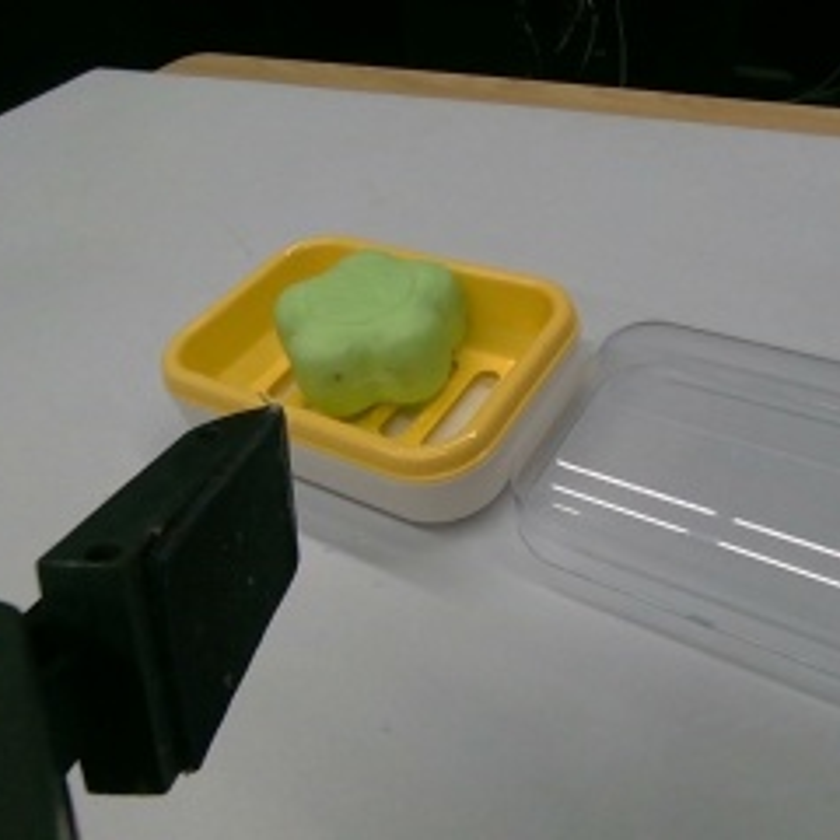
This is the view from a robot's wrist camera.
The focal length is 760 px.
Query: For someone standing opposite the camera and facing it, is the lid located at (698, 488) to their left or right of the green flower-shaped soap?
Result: left
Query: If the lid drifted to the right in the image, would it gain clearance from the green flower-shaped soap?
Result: yes
